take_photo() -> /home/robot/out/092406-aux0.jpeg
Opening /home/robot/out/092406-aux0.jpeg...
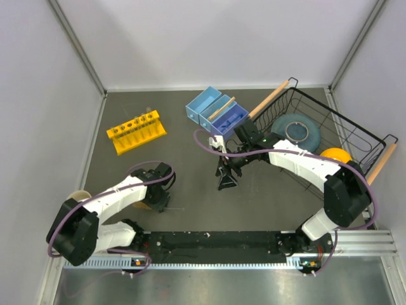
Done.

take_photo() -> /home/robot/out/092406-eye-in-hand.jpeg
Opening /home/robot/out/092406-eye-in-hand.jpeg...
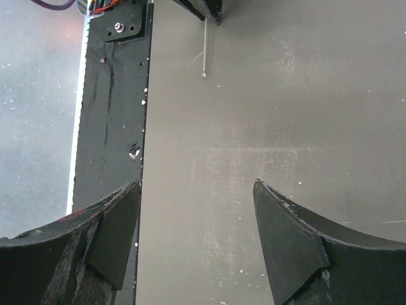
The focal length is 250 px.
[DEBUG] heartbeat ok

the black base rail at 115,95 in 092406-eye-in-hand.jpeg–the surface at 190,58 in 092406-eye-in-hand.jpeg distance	0.121 m
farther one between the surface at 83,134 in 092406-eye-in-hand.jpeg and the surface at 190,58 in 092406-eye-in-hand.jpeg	The surface at 83,134 in 092406-eye-in-hand.jpeg
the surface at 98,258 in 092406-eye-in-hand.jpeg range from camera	0.087 m
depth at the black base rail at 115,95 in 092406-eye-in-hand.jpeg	0.353 m
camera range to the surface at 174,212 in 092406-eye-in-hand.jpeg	0.301 m
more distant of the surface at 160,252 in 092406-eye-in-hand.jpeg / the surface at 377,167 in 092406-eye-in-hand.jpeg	The surface at 160,252 in 092406-eye-in-hand.jpeg
